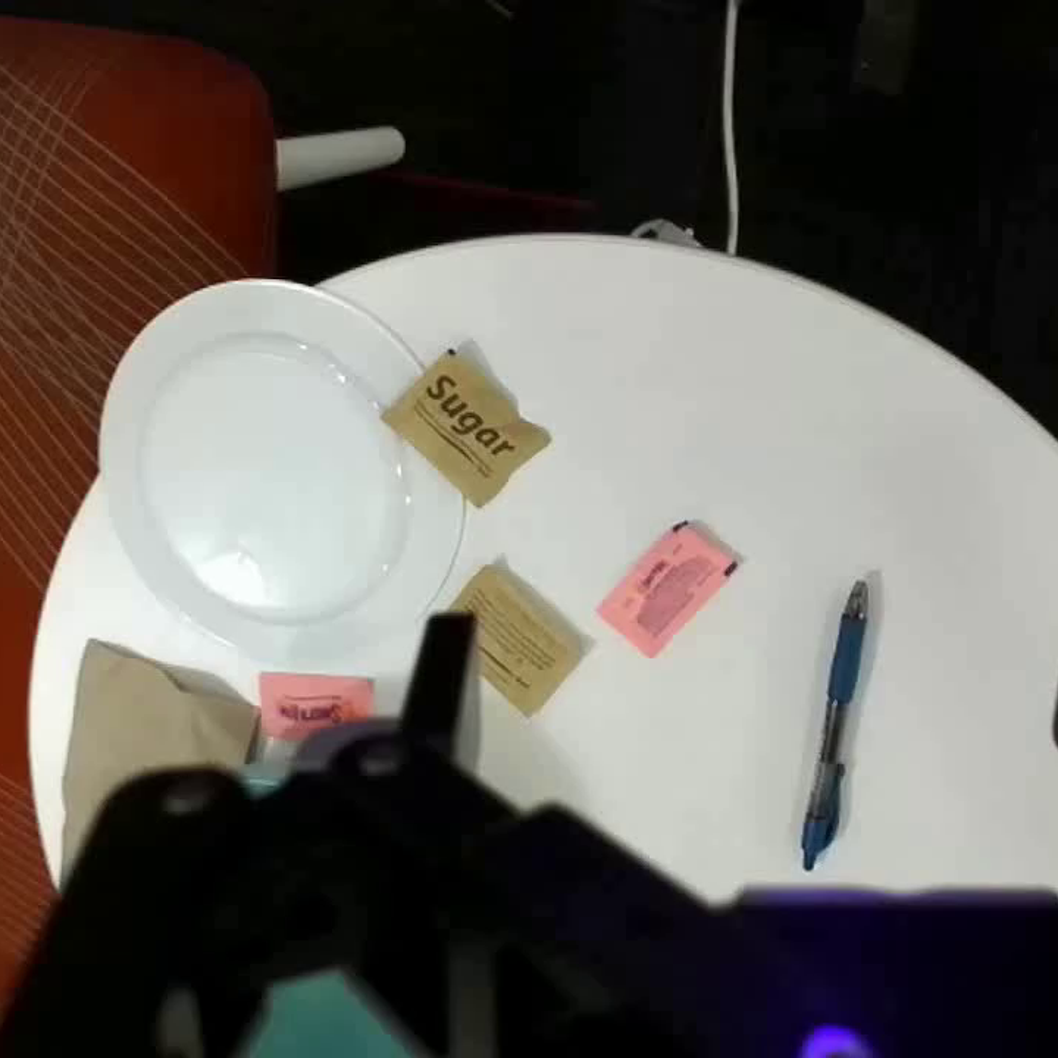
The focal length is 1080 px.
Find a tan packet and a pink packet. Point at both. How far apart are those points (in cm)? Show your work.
Tan packet: at (454, 416), depth ≈ 47.4 cm
Pink packet: at (682, 570), depth ≈ 47.8 cm
Difference across the image ≈ 12.1 cm
Depth difference = 47.8 - 47.4 = 0.4 cm
Distance = √(difference across the image² + depth difference²) = √(12.1² + 0.4²) = 12.1 cm
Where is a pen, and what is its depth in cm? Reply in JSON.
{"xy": [826, 791], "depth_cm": 48.6}
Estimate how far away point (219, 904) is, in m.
0.095
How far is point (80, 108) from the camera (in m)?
0.731
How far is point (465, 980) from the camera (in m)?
0.097
